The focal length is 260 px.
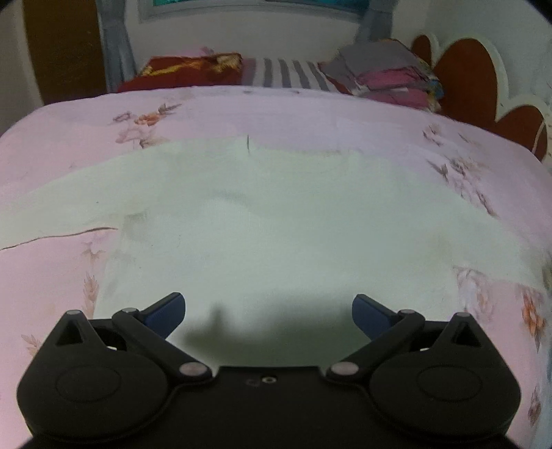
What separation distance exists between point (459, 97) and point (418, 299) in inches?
56.48

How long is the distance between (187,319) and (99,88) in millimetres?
2163

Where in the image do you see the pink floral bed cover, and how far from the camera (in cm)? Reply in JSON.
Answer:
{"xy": [68, 138], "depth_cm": 34.1}

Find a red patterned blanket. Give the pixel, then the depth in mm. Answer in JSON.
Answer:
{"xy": [186, 71], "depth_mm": 1044}

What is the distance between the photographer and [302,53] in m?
1.552

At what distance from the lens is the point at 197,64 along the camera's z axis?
3.700ft

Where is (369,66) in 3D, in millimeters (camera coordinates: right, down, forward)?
(526, -900, 1178)

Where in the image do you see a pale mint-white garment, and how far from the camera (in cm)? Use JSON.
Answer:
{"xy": [262, 221], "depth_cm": 25.8}

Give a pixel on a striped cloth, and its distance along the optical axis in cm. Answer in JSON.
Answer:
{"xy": [289, 74], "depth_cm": 133.2}

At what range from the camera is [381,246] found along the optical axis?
25.2 cm

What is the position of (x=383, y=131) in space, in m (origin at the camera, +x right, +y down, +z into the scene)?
(0.196, -0.173, 0.420)

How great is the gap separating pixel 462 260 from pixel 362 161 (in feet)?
0.629

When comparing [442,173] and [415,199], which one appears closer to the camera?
[415,199]

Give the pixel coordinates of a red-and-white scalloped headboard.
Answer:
[483,79]

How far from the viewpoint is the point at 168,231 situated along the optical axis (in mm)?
238

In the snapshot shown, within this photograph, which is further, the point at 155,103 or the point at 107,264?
the point at 155,103

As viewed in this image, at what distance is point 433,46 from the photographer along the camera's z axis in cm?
113.9

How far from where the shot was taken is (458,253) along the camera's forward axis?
256 mm

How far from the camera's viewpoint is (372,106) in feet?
1.585

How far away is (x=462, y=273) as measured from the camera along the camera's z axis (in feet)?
0.781

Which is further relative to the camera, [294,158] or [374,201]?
[294,158]

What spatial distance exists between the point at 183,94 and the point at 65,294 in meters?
0.429
